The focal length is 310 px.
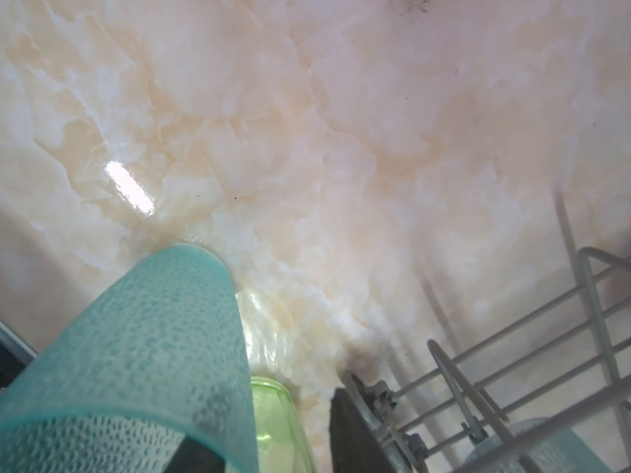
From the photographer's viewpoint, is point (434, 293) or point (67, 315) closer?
point (67, 315)

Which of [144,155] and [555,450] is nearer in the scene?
[144,155]

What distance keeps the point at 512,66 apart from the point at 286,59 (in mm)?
117

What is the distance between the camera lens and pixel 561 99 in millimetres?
183

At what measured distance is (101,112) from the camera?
135 millimetres

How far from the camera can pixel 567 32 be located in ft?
0.561

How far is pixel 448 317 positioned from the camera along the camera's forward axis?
0.718ft

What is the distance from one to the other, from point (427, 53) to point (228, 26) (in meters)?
0.098

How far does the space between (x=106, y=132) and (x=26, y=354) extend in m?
0.139

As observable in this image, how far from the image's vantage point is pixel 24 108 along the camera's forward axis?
127 millimetres

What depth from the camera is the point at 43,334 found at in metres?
0.164

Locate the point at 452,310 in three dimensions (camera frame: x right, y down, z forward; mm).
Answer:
(90, 46, 218)

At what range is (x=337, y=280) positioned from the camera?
7.56 inches

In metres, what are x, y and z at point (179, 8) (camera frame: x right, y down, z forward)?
(-0.061, -0.096, 0.129)

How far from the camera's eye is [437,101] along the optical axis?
0.168 metres

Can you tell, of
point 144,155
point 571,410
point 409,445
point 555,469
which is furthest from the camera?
point 409,445

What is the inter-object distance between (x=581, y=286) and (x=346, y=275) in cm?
16.5

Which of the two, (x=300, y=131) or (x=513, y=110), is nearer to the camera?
(x=300, y=131)

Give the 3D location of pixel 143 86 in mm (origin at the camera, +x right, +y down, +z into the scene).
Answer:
(-82, -67, 135)

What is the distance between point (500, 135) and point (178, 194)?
179mm

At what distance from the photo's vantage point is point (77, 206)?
146mm

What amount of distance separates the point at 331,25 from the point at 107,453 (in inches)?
7.94

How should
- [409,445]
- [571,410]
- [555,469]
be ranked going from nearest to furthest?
[571,410] < [555,469] < [409,445]
